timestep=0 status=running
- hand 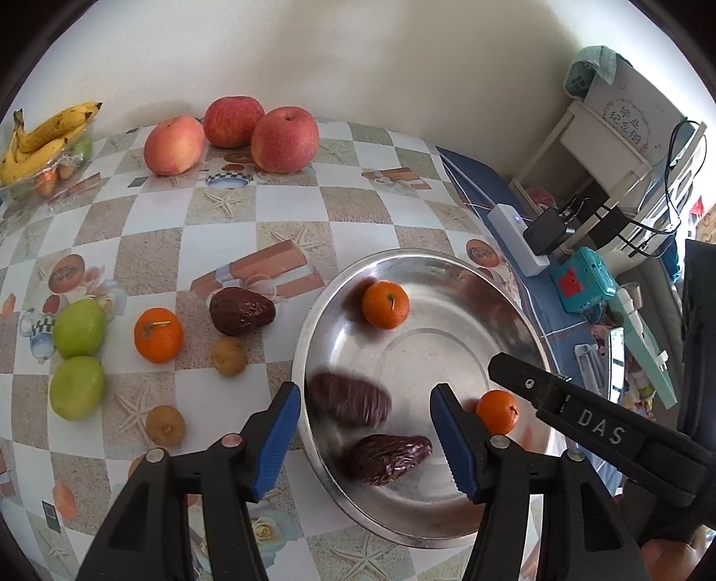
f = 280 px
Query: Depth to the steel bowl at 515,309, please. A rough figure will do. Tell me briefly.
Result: Roughly 9 inches from the viewpoint.
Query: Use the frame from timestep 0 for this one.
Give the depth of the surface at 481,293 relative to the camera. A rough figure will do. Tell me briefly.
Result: Close to 9 inches.
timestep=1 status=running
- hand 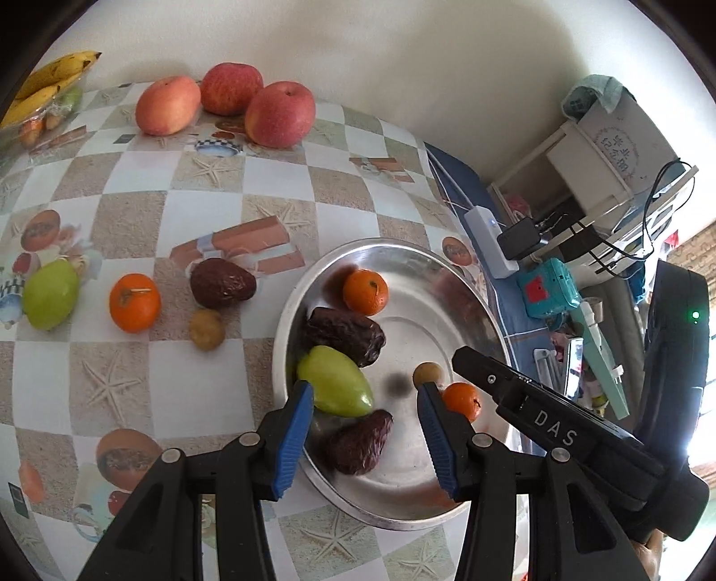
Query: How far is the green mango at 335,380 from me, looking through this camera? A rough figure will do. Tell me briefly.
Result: 6 inches, roughly.
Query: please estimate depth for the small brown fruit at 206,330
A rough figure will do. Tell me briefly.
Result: 5 inches.
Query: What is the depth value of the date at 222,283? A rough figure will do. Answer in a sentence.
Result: It's about 6 inches away.
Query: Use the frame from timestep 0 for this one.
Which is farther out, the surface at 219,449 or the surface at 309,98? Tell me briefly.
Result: Probably the surface at 309,98.
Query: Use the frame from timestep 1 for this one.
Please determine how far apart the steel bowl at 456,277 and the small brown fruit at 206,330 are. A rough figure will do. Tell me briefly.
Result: Looks like 9 inches.
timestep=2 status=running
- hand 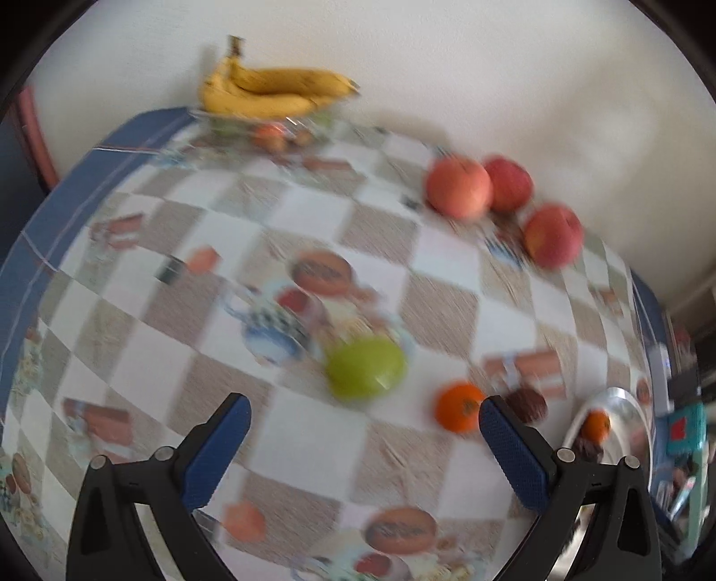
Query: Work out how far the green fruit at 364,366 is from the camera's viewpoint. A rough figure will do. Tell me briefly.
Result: 6 inches or so.
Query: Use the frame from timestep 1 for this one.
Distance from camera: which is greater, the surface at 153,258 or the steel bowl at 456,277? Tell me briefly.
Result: The steel bowl at 456,277, by depth.
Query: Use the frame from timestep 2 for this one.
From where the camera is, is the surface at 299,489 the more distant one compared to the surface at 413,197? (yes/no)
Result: No.
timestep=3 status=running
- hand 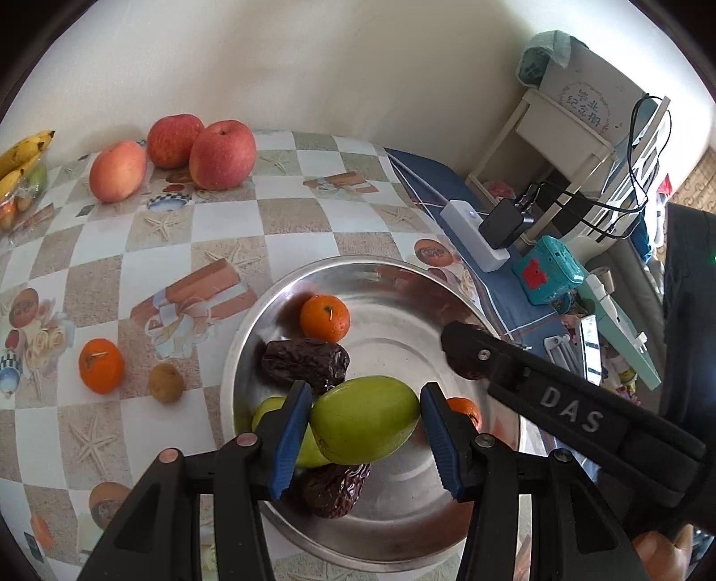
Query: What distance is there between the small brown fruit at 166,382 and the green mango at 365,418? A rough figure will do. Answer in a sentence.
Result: I'd say 5 inches.
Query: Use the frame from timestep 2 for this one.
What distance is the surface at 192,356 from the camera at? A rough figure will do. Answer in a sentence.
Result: The surface at 192,356 sits about 6 inches away.
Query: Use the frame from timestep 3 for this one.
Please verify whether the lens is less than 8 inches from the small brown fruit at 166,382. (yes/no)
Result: Yes.
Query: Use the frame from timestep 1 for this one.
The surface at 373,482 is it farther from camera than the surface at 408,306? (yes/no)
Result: No.
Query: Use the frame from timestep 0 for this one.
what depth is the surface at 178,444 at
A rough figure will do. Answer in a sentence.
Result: Its depth is about 5 inches.
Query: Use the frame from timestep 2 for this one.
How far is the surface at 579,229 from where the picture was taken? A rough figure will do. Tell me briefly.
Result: Estimated at 9 inches.
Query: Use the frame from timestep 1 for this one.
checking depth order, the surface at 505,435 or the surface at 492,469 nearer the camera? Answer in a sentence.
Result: The surface at 492,469 is closest.
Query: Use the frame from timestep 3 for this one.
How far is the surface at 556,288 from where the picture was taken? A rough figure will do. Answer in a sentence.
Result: The depth is 12 inches.
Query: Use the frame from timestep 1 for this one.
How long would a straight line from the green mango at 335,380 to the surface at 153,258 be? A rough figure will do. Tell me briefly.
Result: About 6 inches.
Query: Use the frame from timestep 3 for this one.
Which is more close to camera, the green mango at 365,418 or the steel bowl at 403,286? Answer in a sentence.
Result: Pretty sure it's the green mango.
